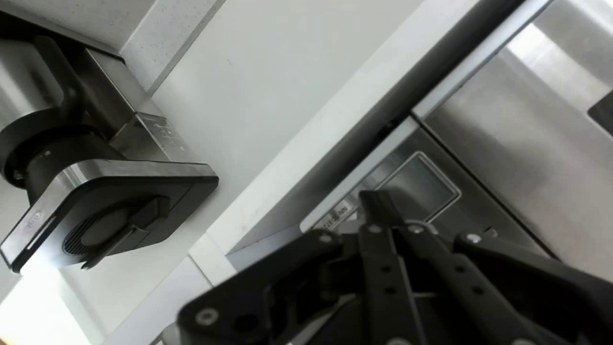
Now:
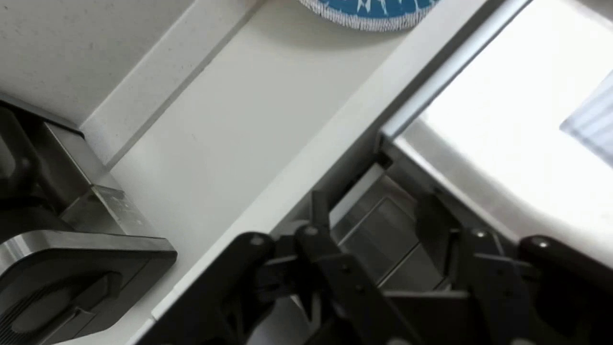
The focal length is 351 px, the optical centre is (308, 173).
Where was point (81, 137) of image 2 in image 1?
[122, 62]
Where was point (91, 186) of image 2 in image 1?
[135, 113]
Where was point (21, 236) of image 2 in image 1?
[76, 165]
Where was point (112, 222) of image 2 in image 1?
[157, 148]
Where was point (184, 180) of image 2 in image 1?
[222, 107]
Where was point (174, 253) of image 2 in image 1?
[216, 178]
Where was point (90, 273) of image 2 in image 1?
[141, 197]
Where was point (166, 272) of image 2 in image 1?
[209, 195]
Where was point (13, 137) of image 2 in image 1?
[57, 67]
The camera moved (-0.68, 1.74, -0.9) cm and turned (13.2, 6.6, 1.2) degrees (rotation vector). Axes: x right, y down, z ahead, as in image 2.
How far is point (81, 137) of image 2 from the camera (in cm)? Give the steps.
Match in image 1: (122, 62)
Lens distortion: small
Corrected for the turn = (122, 62) rotated by (-13.2, -6.6, -1.2) degrees = (75, 146)
Parallax in y = 146 - 137 = 9 px, too small to triangulate
Estimated depth ≈ 64.0 cm
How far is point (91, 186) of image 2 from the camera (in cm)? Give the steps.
Match in image 1: (135, 113)
Lens distortion: small
Corrected for the turn = (135, 113) rotated by (-13.2, -6.6, -1.2) degrees = (83, 198)
Parallax in y = 198 - 186 = 12 px
Pixels from centre = 198 - 173 = 25 px
Depth = (focal length * move down - pixels from centre * move ahead) / parallax = (351 * 1.74 - 25 * (-0.9)) / 12 = (610.74 - (-22.5)) / 12 = 633.24 / 12 = 52.8 cm
